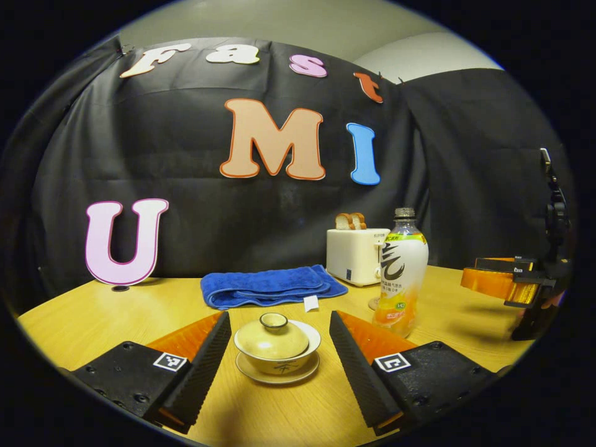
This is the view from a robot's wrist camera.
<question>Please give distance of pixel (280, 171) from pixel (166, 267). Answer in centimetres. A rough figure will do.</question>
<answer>50 centimetres</answer>
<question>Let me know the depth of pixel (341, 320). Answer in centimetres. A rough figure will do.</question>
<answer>13 centimetres</answer>
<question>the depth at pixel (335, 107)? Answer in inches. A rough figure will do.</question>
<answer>27 inches</answer>
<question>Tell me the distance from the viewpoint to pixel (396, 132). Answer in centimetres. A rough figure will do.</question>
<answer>77 centimetres</answer>
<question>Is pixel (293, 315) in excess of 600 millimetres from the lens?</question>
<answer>no</answer>
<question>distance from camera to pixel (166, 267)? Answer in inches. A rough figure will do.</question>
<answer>20 inches</answer>
